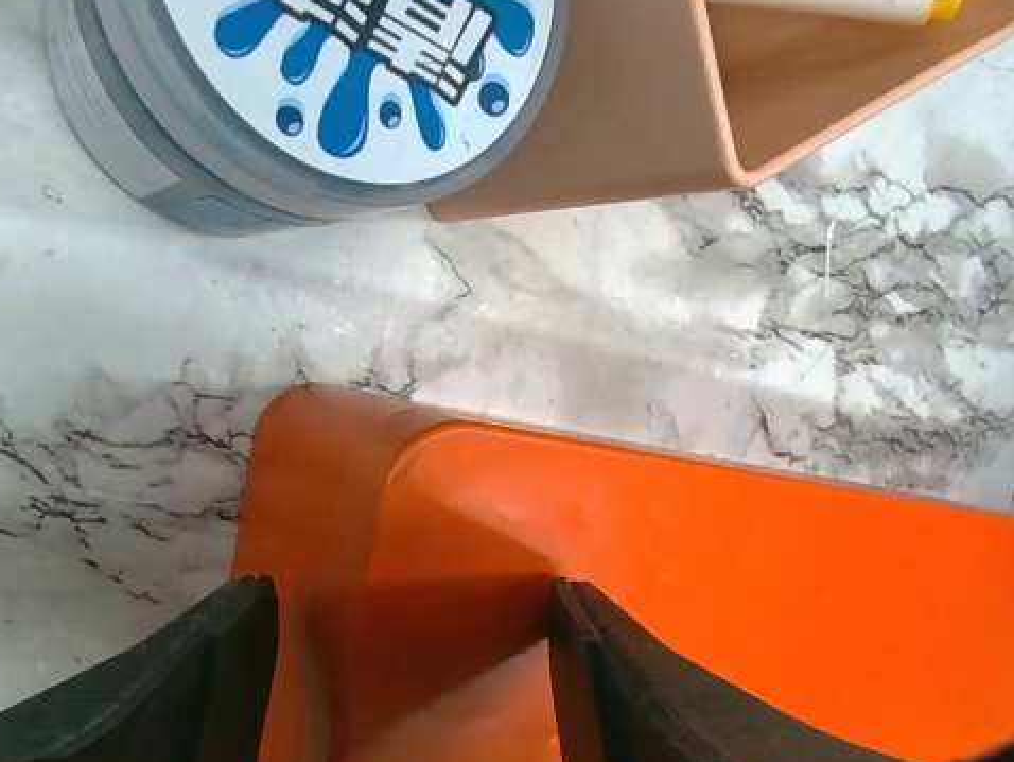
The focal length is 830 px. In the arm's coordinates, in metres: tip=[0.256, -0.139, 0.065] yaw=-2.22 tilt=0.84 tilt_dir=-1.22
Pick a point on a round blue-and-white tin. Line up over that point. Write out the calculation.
Round blue-and-white tin: pixel (255, 102)
Going straight down, the gripper lands at: (410, 599)
Gap right in the picture ≈ -0.030 m
Gap up in the picture ≈ 0.076 m
Picture right, in the arm's axes = (cos(yaw), sin(yaw)) = (cos(-2.22), sin(-2.22)) = (-0.605, -0.797)
Picture up, in the arm's axes = (-sin(yaw), cos(yaw)) = (0.797, -0.605)
Move = gap right × picture right + gap up × picture up = -0.030 × (-0.605, -0.797) + 0.076 × (0.797, -0.605) = (0.079, -0.022) m
Target = tip + move = (0.256, -0.139) + (0.079, -0.022) = (0.335, -0.161) m
Distance to move = √(0.079² + (-0.022)²) = 0.082 m
Already lined up (within 0.02 m)? 0.082 ≥ 0.02, so no
